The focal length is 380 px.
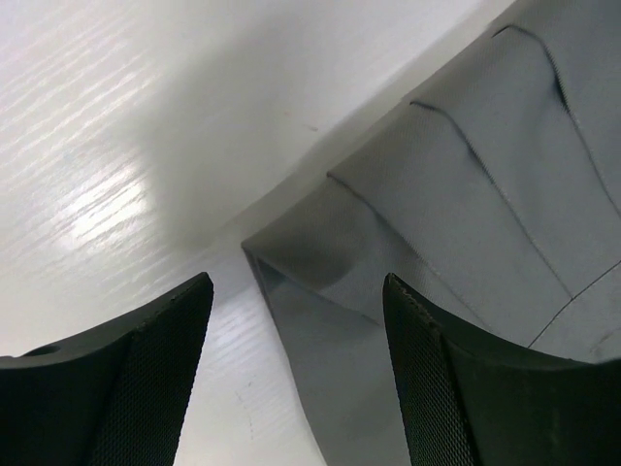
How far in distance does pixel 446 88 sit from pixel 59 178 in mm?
156

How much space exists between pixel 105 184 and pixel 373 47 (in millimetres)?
120

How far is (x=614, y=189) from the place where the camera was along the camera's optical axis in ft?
0.596

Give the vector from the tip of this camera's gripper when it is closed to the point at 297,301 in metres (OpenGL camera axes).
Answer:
(0.000, -0.014, -0.028)

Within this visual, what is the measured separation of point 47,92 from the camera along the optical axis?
0.134 metres

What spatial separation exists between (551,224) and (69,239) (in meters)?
0.215

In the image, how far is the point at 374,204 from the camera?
15.4 cm

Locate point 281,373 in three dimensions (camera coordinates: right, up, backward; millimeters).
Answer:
(-15, -71, -197)

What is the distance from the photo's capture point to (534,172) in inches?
6.75

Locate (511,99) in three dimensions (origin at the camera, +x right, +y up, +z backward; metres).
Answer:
(0.082, 0.056, -0.154)

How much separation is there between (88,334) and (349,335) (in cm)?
12.7

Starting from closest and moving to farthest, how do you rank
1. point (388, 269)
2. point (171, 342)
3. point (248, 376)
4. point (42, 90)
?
point (171, 342) < point (42, 90) < point (388, 269) < point (248, 376)

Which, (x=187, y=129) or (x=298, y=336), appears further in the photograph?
(x=298, y=336)

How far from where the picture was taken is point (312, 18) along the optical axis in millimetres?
145

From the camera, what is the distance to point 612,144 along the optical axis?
0.576 ft

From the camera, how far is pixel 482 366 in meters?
0.062

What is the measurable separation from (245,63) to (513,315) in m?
0.173

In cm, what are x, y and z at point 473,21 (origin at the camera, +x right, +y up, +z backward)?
(6.8, 9.0, -15.9)

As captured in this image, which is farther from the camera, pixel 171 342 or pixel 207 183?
pixel 207 183

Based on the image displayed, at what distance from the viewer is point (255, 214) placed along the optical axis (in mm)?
165

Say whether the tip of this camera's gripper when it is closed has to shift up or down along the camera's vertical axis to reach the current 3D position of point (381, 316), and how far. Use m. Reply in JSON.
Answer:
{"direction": "down", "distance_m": 0.022}

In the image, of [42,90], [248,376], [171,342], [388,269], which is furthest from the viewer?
[248,376]

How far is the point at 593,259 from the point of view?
0.190 m

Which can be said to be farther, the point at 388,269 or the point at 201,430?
the point at 201,430

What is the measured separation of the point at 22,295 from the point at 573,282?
0.837 ft

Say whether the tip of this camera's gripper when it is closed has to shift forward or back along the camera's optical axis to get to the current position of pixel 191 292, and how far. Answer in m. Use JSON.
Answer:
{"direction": "back", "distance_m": 0.028}

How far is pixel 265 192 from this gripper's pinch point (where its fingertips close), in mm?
40
